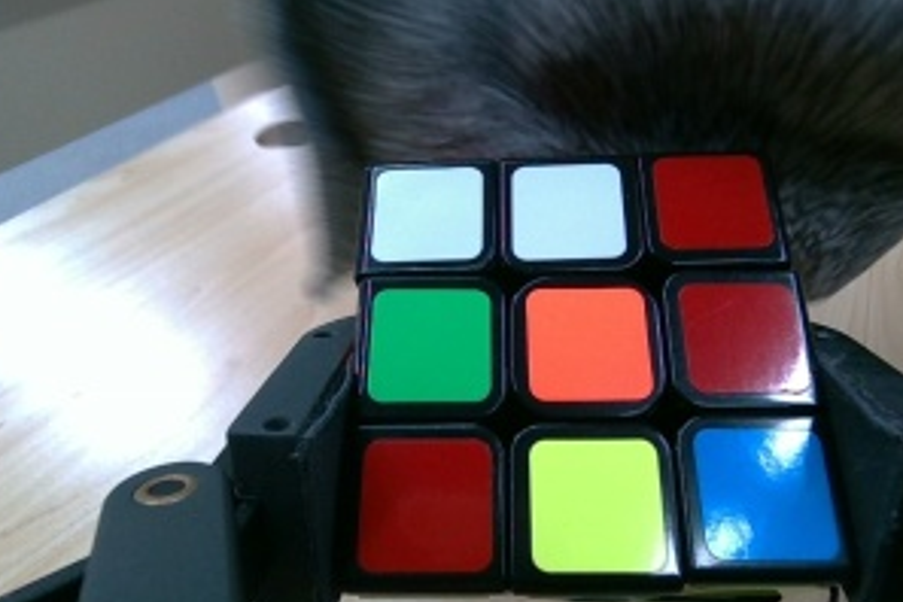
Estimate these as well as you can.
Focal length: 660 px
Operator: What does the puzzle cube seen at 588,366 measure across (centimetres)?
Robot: I'd say 6.0 cm.
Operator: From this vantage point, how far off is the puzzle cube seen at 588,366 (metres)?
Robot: Somewhere near 0.089 m.
